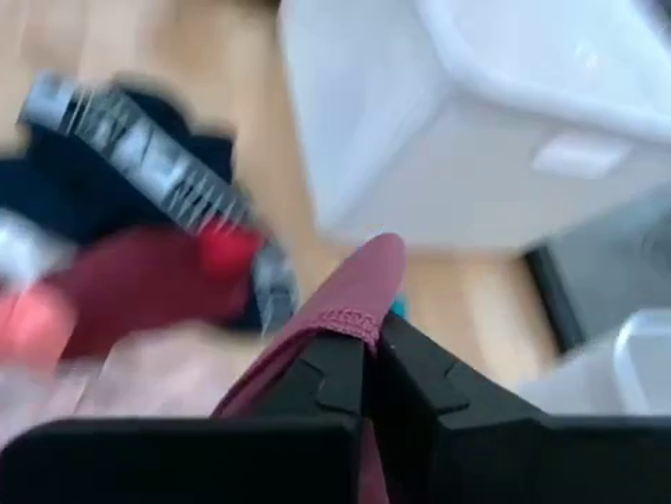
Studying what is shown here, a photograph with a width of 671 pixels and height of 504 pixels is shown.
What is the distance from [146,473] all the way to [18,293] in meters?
0.28

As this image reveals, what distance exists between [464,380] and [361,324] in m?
0.03

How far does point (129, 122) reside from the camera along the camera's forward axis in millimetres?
315

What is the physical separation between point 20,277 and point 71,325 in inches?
1.71

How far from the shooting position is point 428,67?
27.5 cm

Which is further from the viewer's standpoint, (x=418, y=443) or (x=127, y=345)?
(x=127, y=345)

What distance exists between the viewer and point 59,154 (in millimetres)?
301

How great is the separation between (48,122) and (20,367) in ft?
0.57

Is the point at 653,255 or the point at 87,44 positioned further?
the point at 653,255

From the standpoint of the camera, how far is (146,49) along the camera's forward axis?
16.77 inches

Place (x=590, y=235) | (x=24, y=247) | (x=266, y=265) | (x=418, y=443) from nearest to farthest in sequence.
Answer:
(x=418, y=443), (x=24, y=247), (x=266, y=265), (x=590, y=235)

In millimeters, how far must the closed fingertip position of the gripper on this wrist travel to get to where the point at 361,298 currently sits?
19

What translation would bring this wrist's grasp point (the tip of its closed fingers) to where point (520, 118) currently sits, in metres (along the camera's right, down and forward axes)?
(0.103, -0.097, 0.160)

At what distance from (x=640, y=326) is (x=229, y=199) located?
0.26m

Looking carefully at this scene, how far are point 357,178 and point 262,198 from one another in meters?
0.10

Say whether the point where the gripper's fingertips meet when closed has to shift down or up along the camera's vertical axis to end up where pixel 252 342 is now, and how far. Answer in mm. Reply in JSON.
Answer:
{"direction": "down", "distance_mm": 51}

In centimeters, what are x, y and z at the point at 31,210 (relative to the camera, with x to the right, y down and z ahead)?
(-19.5, -2.6, 27.9)

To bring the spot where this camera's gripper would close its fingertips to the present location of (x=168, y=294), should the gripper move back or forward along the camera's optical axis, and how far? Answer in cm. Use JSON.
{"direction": "forward", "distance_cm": 19.1}

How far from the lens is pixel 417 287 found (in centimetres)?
44.5

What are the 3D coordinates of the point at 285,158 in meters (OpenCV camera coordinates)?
(-0.050, -0.091, 0.443)

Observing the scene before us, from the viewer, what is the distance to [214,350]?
1.089 feet

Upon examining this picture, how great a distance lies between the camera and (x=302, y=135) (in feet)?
1.51

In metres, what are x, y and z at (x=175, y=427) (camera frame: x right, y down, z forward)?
(-0.012, 0.013, 0.033)

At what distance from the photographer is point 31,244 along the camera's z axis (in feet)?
0.87

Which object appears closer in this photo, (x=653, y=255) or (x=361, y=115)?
(x=361, y=115)

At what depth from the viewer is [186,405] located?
289 millimetres

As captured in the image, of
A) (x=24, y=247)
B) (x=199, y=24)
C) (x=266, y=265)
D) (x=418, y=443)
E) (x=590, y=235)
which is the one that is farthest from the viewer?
(x=590, y=235)
